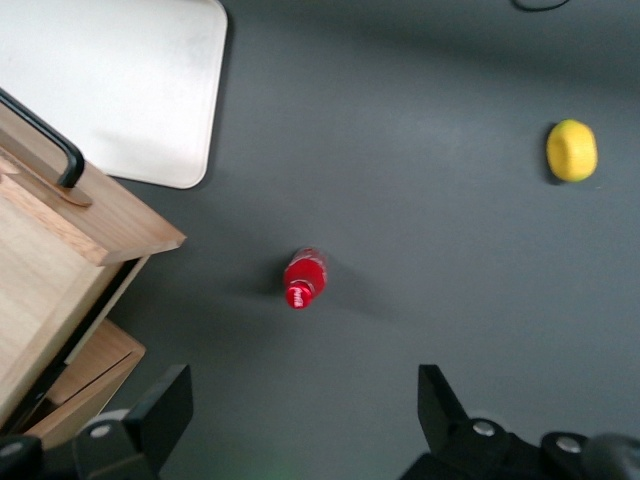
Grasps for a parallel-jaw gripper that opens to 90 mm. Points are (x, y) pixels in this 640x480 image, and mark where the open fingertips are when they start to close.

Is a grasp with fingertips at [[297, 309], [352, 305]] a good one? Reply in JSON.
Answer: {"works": false, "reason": "slips"}

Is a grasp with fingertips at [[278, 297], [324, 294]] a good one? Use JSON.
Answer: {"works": true}

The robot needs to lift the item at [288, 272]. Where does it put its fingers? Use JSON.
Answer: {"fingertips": [[273, 279], [329, 283]]}

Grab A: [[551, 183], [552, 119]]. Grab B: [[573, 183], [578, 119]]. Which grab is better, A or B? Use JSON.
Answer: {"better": "B", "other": "slips"}

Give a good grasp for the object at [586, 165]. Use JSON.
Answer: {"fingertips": [[539, 152], [597, 146]]}

